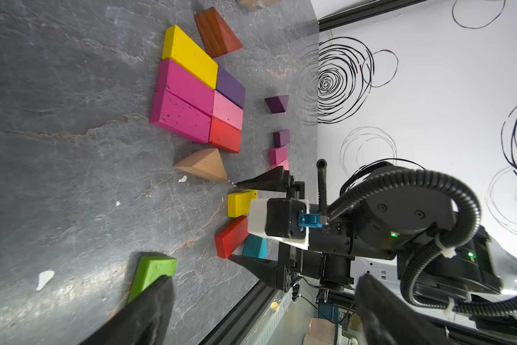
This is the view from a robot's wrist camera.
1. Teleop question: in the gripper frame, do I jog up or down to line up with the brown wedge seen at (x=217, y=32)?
up
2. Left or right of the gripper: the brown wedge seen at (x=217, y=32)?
left
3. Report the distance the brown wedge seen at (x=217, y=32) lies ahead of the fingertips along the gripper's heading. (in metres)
0.199
